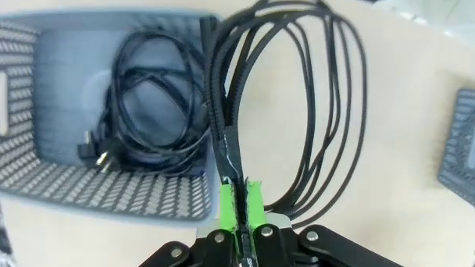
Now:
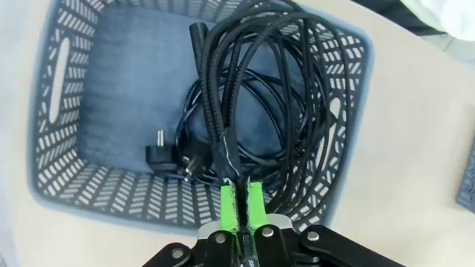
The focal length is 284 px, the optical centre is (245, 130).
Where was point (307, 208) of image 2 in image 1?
[200, 194]
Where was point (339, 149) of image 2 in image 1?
hidden
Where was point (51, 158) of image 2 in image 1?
[7, 161]
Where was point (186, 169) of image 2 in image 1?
[103, 162]
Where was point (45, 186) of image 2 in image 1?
[1, 181]
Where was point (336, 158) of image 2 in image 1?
hidden
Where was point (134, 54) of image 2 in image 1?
[63, 70]
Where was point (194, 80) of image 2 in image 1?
[109, 84]
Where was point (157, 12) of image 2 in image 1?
[75, 32]
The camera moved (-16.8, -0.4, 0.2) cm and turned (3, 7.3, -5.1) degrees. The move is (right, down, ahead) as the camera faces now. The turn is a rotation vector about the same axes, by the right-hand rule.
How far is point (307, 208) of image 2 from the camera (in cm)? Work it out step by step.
In image 1: (200, 194)
Lens distortion: small
With the camera's turn undone = (200, 194) rotated by (-3, -7.3, 5.1) degrees = (155, 206)
Shift in x = 155 − 307 = -152 px
Pixels from centre = 155 − 245 = -90 px
Depth = (focal length × move right − pixels from centre × move ahead) / shift = (284 × (-16.8) − (-90) × 0.2) / (-152) = (-4771.2 − (-18)) / (-152) = -4753.2 / (-152) = 31.3 cm
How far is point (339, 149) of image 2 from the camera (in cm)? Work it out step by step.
In image 1: hidden, so can't triangulate
Depth ≈ 28.0 cm
